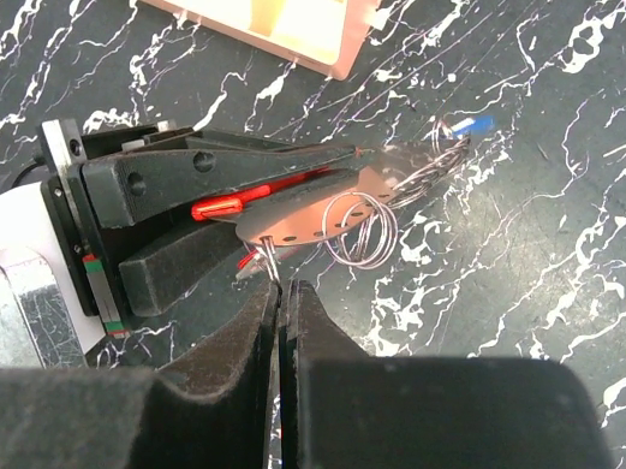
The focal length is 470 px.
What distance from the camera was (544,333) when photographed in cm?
36.7

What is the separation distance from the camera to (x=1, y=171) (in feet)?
1.68

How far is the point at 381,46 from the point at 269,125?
118mm

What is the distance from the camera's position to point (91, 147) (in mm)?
184

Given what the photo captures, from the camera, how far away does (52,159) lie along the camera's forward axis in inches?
6.10

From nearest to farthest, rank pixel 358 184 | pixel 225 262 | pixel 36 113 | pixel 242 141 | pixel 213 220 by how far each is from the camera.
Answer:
pixel 213 220 → pixel 358 184 → pixel 242 141 → pixel 225 262 → pixel 36 113

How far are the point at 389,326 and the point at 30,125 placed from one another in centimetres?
42.8

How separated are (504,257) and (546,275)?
34mm

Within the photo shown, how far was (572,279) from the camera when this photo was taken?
362 millimetres

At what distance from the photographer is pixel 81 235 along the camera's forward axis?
161 mm

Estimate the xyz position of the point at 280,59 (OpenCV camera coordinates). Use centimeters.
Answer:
(-2.9, -15.7, 42.5)

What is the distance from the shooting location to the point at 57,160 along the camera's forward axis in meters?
0.15

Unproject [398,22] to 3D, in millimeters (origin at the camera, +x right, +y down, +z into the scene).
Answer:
(72, -179, 397)

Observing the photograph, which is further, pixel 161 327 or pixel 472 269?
pixel 161 327

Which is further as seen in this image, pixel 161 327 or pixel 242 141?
pixel 161 327

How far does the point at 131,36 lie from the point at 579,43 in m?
0.40

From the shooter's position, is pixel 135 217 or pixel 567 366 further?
pixel 567 366

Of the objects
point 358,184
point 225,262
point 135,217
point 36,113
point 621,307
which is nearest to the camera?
point 135,217

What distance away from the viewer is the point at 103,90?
47.5 cm

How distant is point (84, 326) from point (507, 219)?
0.32m

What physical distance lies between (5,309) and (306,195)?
0.12 m

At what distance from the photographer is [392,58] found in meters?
0.40

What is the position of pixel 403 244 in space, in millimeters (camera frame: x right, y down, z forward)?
(75, 9, 397)
